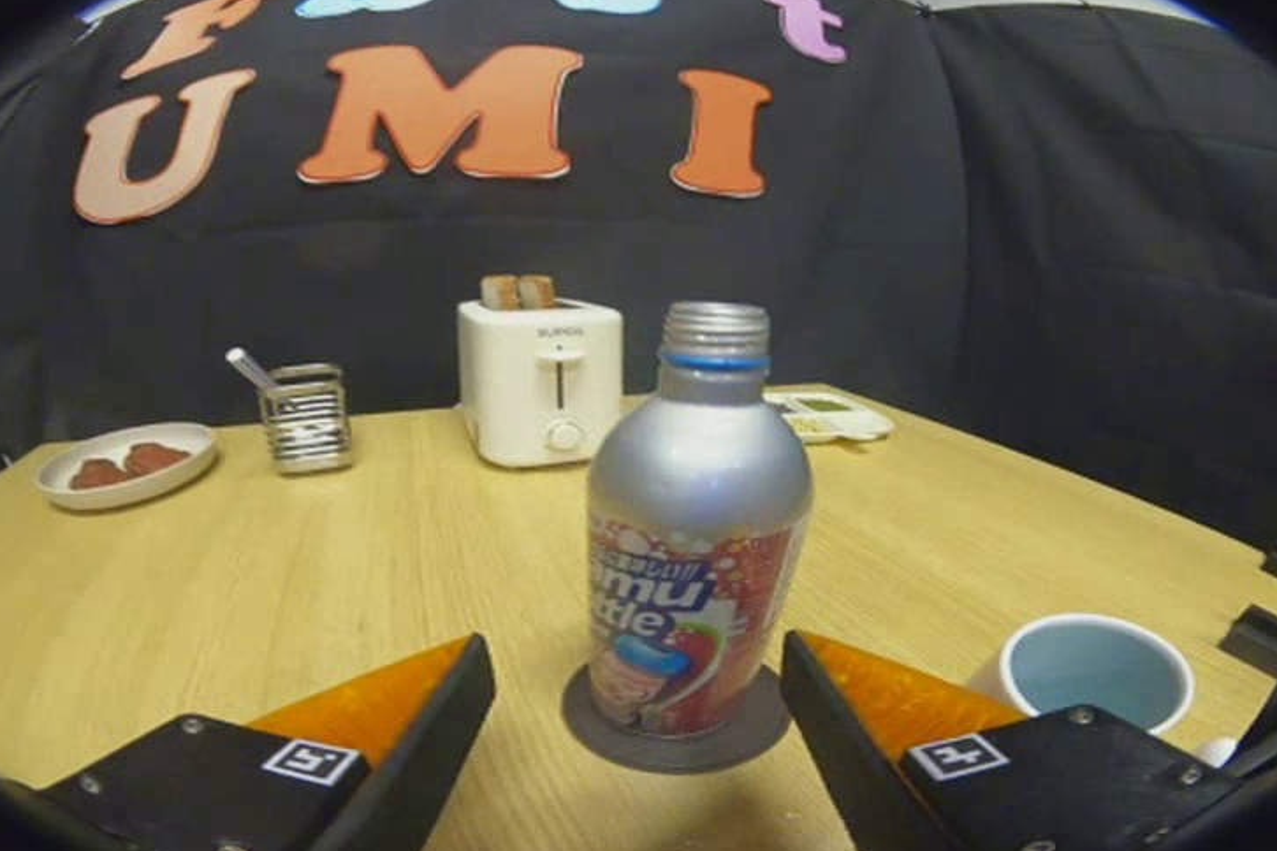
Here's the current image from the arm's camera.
The silver bottle less wide than 10 cm?
A: No
B: Yes
B
Okay, the wooden table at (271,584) versus the white toaster: which one's closer to the camera?
A: the white toaster
B: the wooden table
B
What depth does the camera see the dark round coaster at?
A: 17.7 cm
B: 10.7 cm
A
How much distance separates the camera from the small white tray?
A: 112.6 cm
B: 55.4 cm
C: 27.3 cm
B
